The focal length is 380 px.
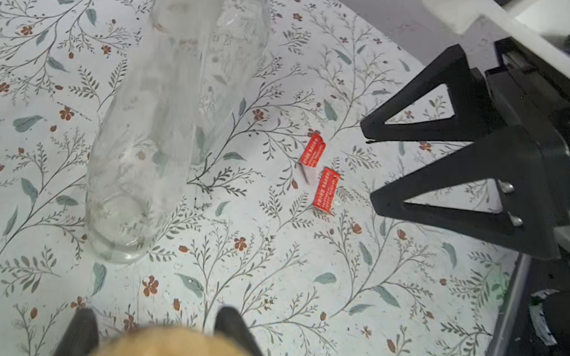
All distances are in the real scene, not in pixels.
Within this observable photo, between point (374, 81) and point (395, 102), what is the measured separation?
32.1 centimetres

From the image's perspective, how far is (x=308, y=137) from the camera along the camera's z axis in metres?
0.51

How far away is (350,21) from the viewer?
0.64 metres

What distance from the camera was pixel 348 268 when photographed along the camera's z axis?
0.46 metres

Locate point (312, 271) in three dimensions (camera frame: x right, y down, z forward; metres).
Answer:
(0.020, 0.088, 0.435)

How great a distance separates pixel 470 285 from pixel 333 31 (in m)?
0.35

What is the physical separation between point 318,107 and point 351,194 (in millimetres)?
115

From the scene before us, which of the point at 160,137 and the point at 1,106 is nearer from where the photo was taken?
the point at 160,137

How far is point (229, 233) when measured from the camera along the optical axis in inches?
16.07

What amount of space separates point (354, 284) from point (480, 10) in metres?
0.30

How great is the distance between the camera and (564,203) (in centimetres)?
22.7

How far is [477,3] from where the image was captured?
0.20 metres

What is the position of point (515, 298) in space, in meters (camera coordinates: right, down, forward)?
(0.234, 0.115, 0.540)

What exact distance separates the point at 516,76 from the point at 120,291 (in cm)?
32.6

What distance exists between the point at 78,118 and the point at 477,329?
472mm

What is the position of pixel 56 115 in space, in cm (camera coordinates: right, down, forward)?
(-25.0, -6.1, 36.4)

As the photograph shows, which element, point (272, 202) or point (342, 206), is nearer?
point (272, 202)

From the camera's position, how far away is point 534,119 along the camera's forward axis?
23.4 centimetres

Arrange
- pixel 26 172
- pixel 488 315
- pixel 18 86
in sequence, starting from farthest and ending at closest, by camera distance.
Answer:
pixel 488 315 > pixel 18 86 > pixel 26 172

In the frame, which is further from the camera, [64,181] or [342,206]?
[342,206]

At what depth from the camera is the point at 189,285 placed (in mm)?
369

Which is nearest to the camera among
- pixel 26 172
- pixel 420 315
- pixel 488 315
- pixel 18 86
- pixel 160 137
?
pixel 160 137

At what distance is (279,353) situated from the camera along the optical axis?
38.7cm
